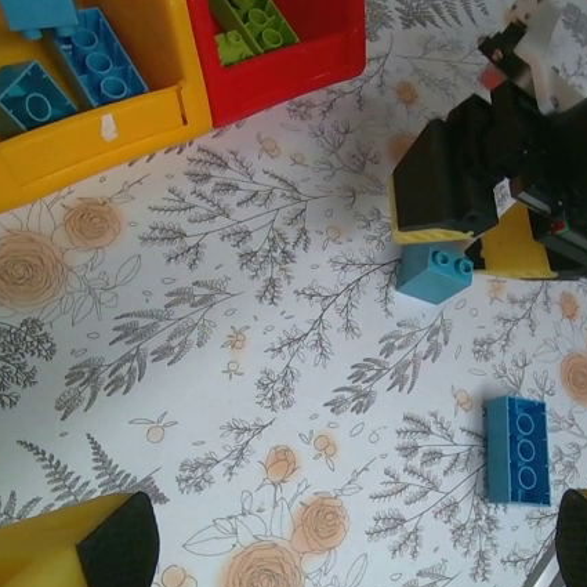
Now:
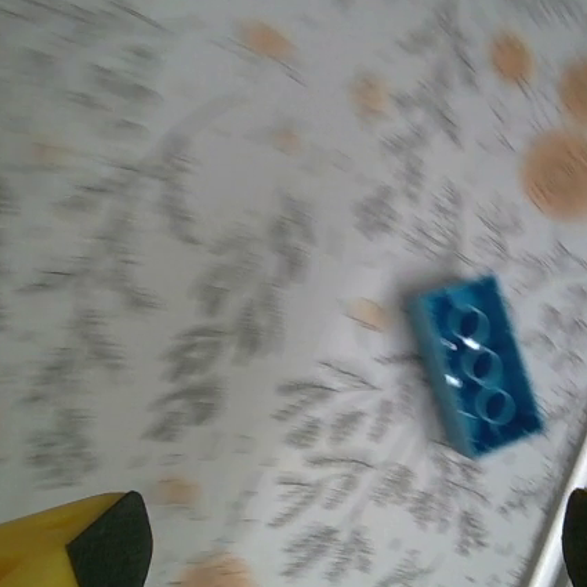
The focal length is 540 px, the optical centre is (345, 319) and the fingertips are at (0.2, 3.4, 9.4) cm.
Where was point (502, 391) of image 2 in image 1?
[533, 472]
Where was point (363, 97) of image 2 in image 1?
[495, 289]
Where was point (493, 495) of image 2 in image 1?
[501, 548]
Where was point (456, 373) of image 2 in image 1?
[512, 447]
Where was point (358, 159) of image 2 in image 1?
[481, 315]
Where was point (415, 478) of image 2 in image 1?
[459, 512]
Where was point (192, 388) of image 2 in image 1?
[356, 389]
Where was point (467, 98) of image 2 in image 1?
[543, 314]
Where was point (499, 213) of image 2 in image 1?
[544, 381]
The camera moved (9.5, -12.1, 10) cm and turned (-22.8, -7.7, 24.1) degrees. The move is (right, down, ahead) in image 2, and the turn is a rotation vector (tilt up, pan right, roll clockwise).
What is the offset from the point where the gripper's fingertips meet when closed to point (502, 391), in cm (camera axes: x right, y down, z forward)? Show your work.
Same point in image 1: (533, 472)
Lens distortion: small
Corrected for the turn = (533, 472) rotated by (22.8, 7.7, -24.1) degrees = (621, 150)
Parallax in y = 150 - 391 = -241 px
Pixels from centre = 150 - 319 = -169 px
Depth = (focal length * move down - pixels from centre * move ahead) / parallax = (540 * (-12.1) - (-169) * 10) / (-241) = (-6534 - (-1690)) / (-241) = -4844 / (-241) = 20.1 cm
Right of the camera = (x - centre x) * depth / focal length = (502 - 345) * 20.1 / 540 = 5.8 cm
Down from the camera = (y - centre y) * depth / focal length = (391 - 319) * 20.1 / 540 = 2.7 cm
From the fingertips = (right, down, depth) - fingertips = (5.8, 2.7, 20.1) - (0.2, 3.4, 9.4) = (5.6, -0.7, 10.7) cm
Between the fingers? no
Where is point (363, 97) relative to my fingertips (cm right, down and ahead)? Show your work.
Same point in image 1: (495, 289)
Lens distortion: small
Corrected for the turn = (495, 289) rotated by (22.8, 7.7, -24.1) degrees = (521, -37)
Parallax in x = 521 - 363 = 158 px
Pixels from centre = 521 - 345 = 176 px
Depth = (focal length * move right - pixels from centre * move ahead) / parallax = (540 * 9.5 - 176 * 10) / 158 = (5130 - 1760) / 158 = 3370 / 158 = 21.3 cm
Right of the camera = (x - centre x) * depth / focal length = (363 - 345) * 21.3 / 540 = 0.7 cm
Down from the camera = (y - centre y) * depth / focal length = (97 - 319) * 21.3 / 540 = -8.8 cm
From the fingertips = (right, down, depth) - fingertips = (0.7, -8.8, 21.3) - (0.2, 3.4, 9.4) = (0.5, -12.2, 11.9) cm
Between the fingers? no
